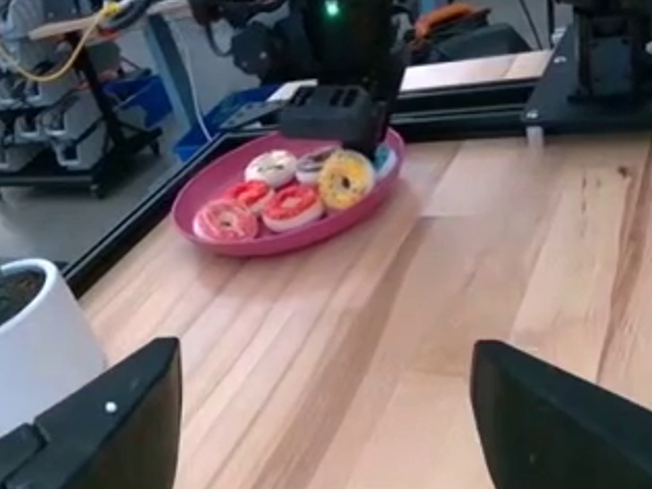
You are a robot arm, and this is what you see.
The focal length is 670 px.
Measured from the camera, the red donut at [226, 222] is 52.9 cm away.
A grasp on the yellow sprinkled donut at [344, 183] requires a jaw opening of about 4.5 cm.
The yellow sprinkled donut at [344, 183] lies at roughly 51.6 cm from the camera.
